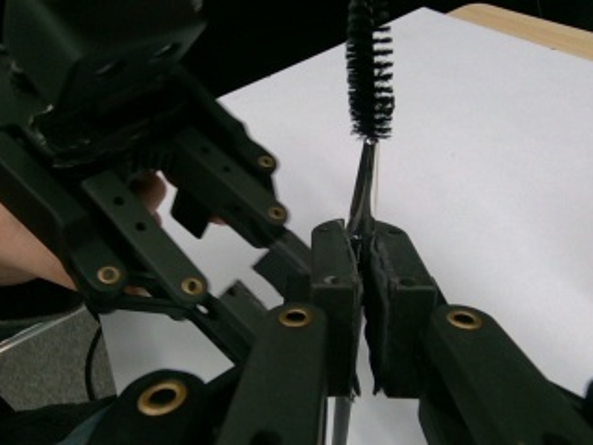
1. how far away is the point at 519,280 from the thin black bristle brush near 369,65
21.3 cm
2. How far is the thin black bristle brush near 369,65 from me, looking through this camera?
8.5 cm
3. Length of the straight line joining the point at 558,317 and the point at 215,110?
21.6 cm
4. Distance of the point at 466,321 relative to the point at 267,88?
45.0 cm
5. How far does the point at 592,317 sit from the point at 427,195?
13.5 cm
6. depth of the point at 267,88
47.8 cm
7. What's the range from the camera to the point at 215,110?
16.2 cm
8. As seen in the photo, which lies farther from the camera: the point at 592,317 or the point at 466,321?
The point at 592,317
